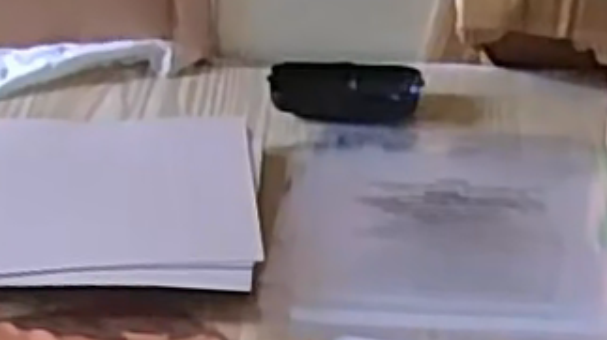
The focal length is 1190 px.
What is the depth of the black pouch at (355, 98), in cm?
90.2
